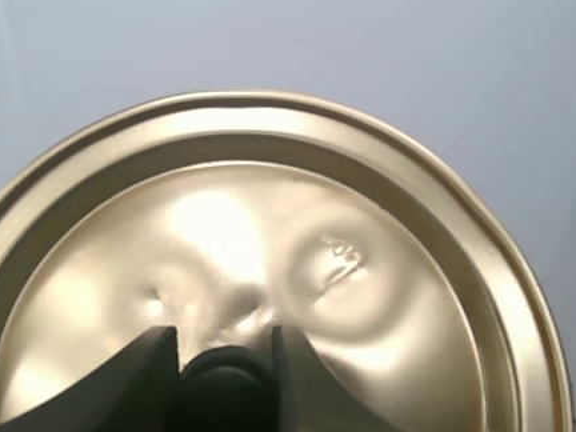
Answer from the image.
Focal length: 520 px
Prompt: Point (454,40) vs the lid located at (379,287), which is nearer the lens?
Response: the lid located at (379,287)

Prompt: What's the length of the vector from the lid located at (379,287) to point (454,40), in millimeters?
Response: 420 millimeters

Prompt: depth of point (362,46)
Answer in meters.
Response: 0.485 meters

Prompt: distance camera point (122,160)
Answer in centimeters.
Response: 14.3 centimeters

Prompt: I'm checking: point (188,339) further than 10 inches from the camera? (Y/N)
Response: N

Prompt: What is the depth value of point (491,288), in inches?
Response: 5.3 inches

